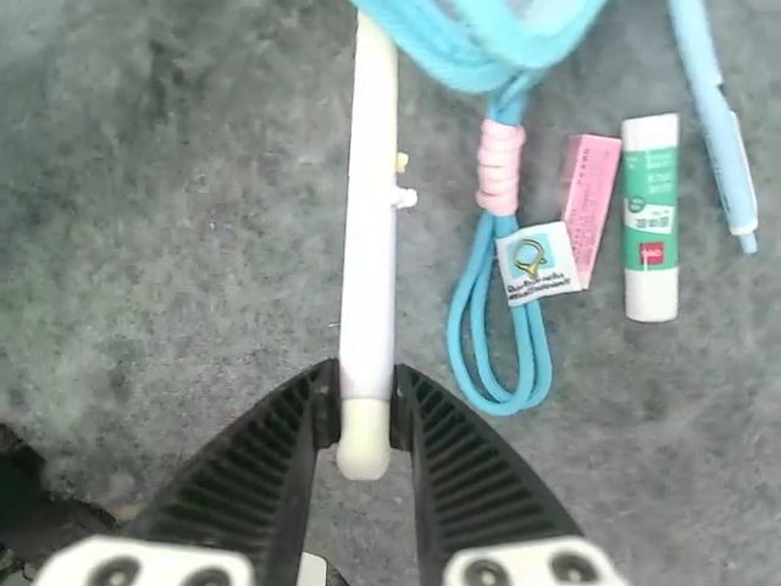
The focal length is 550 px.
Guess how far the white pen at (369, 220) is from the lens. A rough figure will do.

About 139 mm

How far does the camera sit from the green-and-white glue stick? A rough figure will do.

About 214 mm

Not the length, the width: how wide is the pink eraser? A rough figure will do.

About 17 mm

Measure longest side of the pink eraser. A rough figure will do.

About 47 mm

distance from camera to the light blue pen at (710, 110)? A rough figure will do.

About 217 mm

